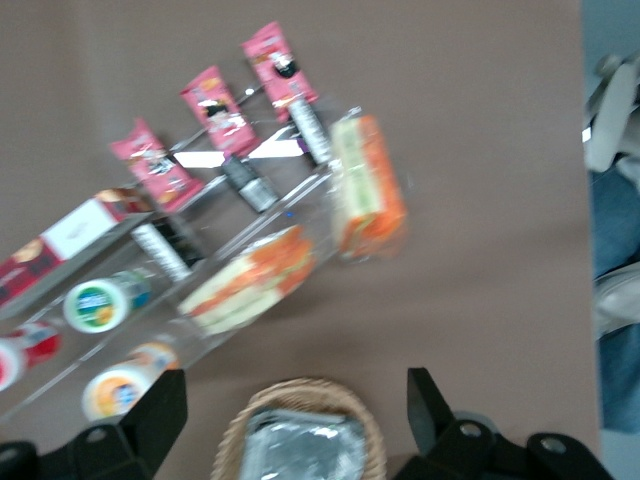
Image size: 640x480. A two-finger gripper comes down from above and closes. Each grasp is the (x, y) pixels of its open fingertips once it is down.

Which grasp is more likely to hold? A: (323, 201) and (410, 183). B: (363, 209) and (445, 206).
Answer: A

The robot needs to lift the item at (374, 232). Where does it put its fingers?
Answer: [[321, 176], [407, 170]]

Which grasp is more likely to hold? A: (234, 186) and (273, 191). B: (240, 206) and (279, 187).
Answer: B

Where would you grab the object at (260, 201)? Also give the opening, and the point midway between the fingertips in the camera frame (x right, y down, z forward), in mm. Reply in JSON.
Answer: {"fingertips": [[234, 199], [266, 169]], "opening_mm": 52, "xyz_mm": [-86, -65, 452]}

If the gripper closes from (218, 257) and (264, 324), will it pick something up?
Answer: Yes

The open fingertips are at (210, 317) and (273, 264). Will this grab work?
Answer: No

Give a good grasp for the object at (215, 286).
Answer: [[214, 259], [264, 325]]

